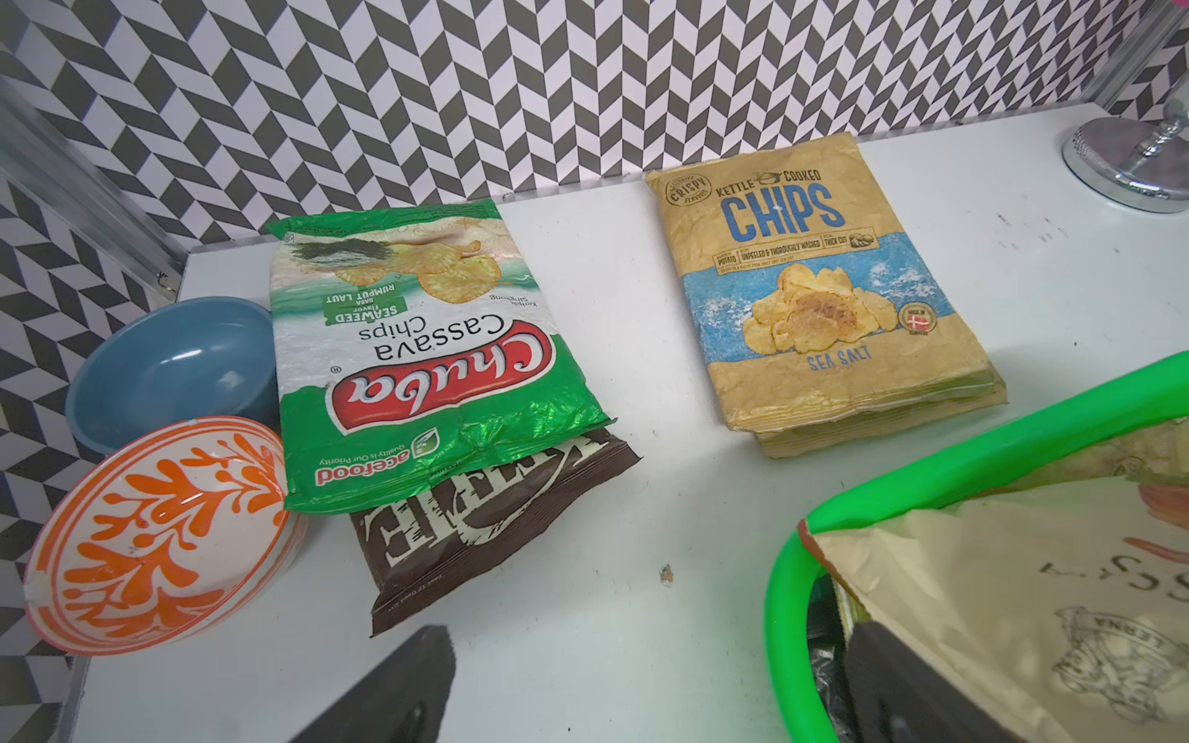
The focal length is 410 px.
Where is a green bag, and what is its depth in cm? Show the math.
Pixel: (431, 382)
Endpoints: (277, 368), (564, 344)
Apparent size = √((564 − 277)² + (368 − 344)²) = 288 px
Physical size ≈ 19.8 cm
Distance from the camera = focal length × physical size ÷ apparent size = 410 × 19.8 ÷ 288 = 28.2 cm
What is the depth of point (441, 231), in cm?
40.2
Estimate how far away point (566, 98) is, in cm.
40.5
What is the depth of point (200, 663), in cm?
25.1
